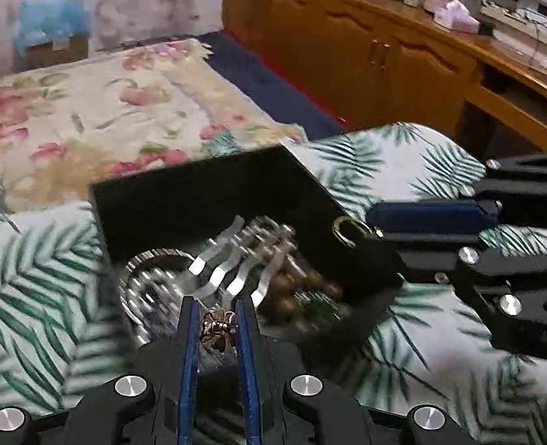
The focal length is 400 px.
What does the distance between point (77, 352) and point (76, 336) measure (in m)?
0.011

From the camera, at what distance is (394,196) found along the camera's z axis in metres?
0.334

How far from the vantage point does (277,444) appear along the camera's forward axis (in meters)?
0.070

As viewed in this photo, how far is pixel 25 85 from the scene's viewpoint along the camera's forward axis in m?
0.974

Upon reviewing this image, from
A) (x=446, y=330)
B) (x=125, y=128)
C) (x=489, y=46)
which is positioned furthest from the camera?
(x=489, y=46)

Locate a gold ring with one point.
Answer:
(352, 231)

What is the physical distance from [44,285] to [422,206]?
0.706 ft

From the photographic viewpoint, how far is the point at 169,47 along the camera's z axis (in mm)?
1273

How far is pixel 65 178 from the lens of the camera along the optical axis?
691 mm

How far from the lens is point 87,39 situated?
1.584 metres

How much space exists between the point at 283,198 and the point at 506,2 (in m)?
1.713

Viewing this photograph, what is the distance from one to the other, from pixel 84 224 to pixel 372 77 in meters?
1.427

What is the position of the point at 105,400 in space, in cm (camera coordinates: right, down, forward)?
(-3.4, 3.7, 7.1)

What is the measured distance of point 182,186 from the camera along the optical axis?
23.4cm

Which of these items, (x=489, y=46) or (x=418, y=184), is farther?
(x=489, y=46)

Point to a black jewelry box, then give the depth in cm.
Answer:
[193, 191], 23.9 cm

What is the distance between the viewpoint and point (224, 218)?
0.262m

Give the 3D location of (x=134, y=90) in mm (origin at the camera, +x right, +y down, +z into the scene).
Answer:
(-387, -375, 1030)

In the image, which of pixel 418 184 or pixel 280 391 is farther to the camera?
pixel 418 184

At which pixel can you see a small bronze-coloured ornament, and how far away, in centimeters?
(217, 330), 13.0 centimeters
